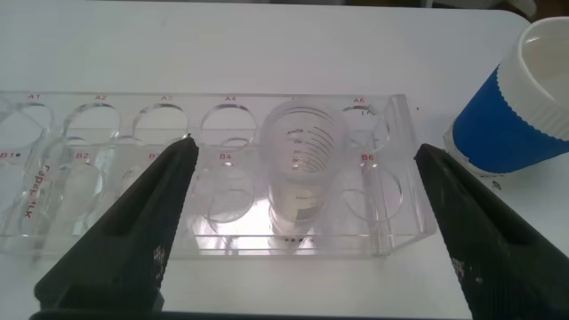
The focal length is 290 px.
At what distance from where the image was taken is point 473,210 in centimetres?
8.6

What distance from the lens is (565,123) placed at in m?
0.150

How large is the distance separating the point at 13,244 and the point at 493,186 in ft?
1.139

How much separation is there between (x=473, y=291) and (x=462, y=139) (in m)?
0.165

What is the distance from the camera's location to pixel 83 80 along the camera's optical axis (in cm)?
24.8

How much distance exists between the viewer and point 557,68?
0.157m

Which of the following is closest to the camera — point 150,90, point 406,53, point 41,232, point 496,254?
point 496,254

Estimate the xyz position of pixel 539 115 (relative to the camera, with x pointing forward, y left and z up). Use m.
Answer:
(0.156, -0.141, 0.026)

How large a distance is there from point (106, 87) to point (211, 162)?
161 mm

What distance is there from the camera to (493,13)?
0.306m

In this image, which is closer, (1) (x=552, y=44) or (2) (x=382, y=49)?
(1) (x=552, y=44)

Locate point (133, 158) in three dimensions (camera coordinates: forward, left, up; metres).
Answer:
(0.150, 0.078, 0.002)

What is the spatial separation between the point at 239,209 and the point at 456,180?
0.318 feet

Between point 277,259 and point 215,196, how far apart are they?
2.86 inches

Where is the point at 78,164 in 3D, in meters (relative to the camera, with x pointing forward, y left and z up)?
(0.147, 0.105, -0.001)

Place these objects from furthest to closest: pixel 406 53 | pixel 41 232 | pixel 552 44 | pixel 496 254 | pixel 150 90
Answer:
1. pixel 406 53
2. pixel 150 90
3. pixel 552 44
4. pixel 41 232
5. pixel 496 254

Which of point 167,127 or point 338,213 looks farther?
point 338,213

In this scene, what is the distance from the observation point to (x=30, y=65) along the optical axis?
0.825 ft

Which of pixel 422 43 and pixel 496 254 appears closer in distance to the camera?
pixel 496 254

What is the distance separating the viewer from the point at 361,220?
0.592 ft

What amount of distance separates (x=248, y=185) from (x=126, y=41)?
0.701 ft

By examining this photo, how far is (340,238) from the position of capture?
198 mm

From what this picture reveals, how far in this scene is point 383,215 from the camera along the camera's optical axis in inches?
6.03
